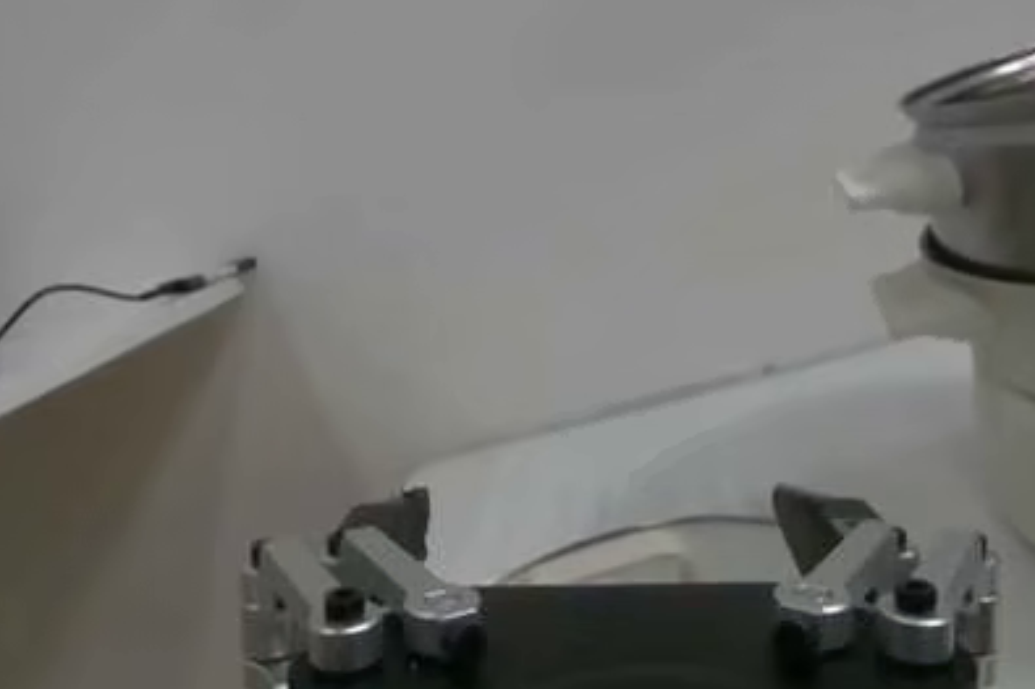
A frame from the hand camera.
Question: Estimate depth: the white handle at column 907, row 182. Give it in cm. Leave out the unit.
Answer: 37.4

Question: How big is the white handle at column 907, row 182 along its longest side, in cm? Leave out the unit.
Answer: 5.2

